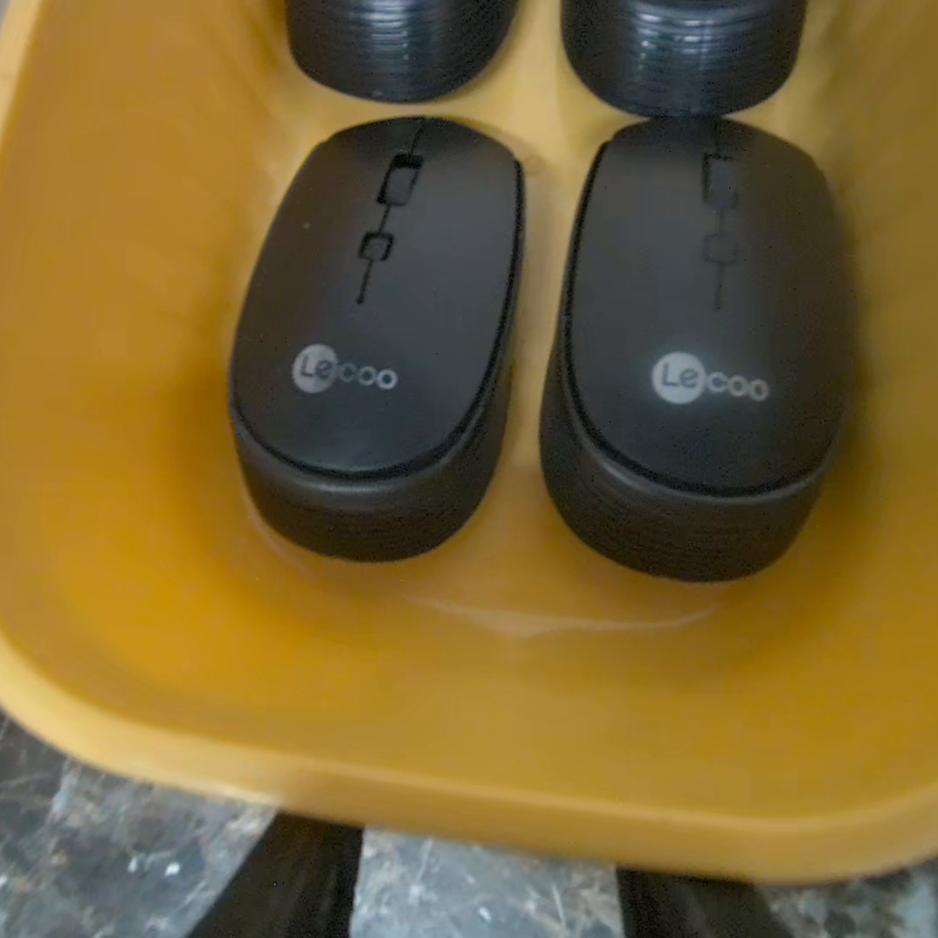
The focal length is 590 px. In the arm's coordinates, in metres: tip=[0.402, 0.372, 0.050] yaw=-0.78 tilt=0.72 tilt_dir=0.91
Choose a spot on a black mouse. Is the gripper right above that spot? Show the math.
Black mouse: at (696, 399)
Going straight down, the gripper lands at: (505, 722)
Error right in the picture ≈ 0.037 m
Error up in the picture ≈ 0.058 m
Picture right, in the arm's axes = (cos(yaw), sin(yaw)) = (cos(-0.78), sin(-0.78)) = (0.711, -0.703)
Picture up, in the arm's axes = (-sin(yaw), cos(yaw)) = (0.703, 0.711)
Move = error right × picture right + error up × picture up = 0.037 × (0.711, -0.703) + 0.058 × (0.703, 0.711) = (0.067, 0.015) m
Target = tip + move = (0.402, 0.372) + (0.067, 0.015) = (0.469, 0.387) m
Length of the move = √(0.067² + 0.015²) = 0.069 m
Lined up (within 0.02 m)? 0.069 ≥ 0.02, so no
